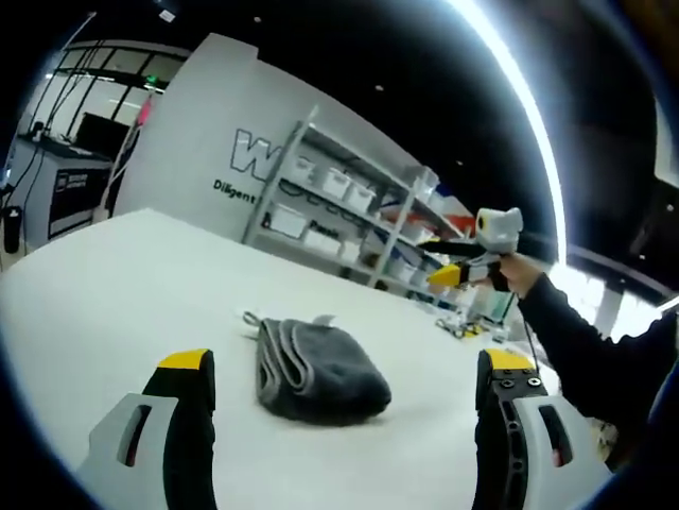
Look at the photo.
Q1. Pick the farther one: pixel (164,143) or pixel (266,315).
A1. Pixel (164,143).

Q2. Which of these two is further from the camera: pixel (246,210), pixel (321,288)?
A2. Pixel (246,210).

Q3. Find which of pixel (445,316) and pixel (192,147) lies farther from the camera.
A3. Pixel (192,147).

Q4. How far from the camera would you say pixel (444,385) is (feet)?
A4. About 1.5 ft.

